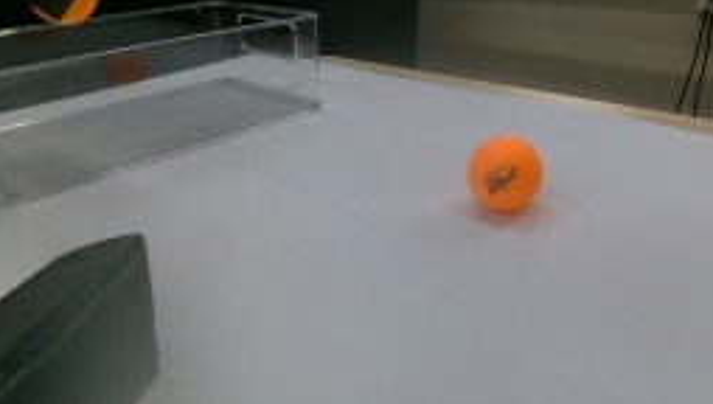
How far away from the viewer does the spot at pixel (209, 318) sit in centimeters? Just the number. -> 25.9
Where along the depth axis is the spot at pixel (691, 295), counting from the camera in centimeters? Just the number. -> 24.8
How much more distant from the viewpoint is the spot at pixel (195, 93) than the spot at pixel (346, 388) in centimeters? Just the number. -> 22.0
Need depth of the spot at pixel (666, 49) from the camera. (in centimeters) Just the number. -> 146.5
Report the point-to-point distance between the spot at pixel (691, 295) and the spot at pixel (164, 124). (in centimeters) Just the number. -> 33.7
